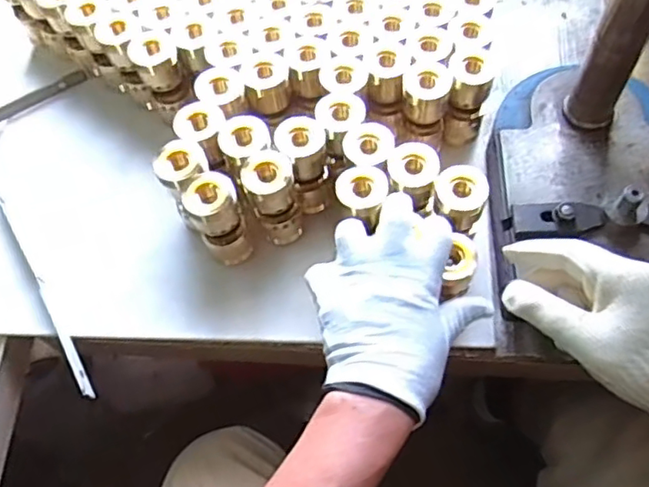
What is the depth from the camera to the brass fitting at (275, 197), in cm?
52.4
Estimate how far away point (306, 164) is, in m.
0.519
